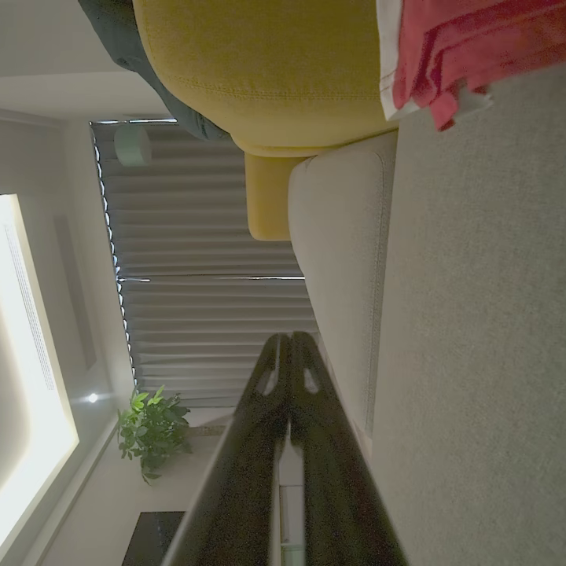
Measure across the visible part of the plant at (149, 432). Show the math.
True span ≈ 73.3 cm
Edge pixels: (121, 454), (182, 407)
Span in pixels = sqrt((182 - 121)^2 + (454 - 407)^2) = 77 px
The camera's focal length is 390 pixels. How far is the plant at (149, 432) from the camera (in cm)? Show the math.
Depth = focal length * true span / span in pixels = 390 * 73.3 / 77 = 371.3 cm
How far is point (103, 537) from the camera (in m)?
2.957
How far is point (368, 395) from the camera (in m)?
0.700
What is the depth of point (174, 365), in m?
4.290
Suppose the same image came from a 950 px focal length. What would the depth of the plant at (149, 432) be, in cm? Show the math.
Depth = focal length * true span / span in pixels = 950 * 73.3 / 77 = 904.4 cm
